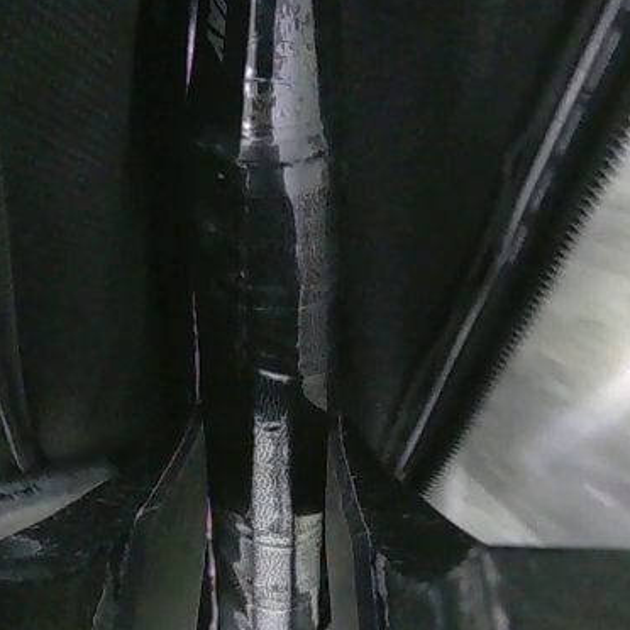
**Sideways adjustment for the racket handle at (278,278) (cm)?**
0.3cm to the right.

